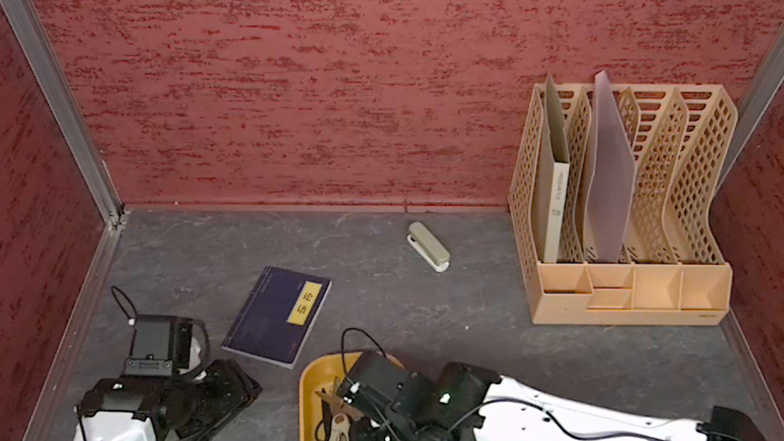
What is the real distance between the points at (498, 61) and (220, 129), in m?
0.511
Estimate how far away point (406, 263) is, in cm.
114.9
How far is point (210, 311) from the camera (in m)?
1.070
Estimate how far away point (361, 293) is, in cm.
110.5
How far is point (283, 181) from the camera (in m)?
1.217
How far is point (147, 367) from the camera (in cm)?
65.1
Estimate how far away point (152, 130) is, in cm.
112.6
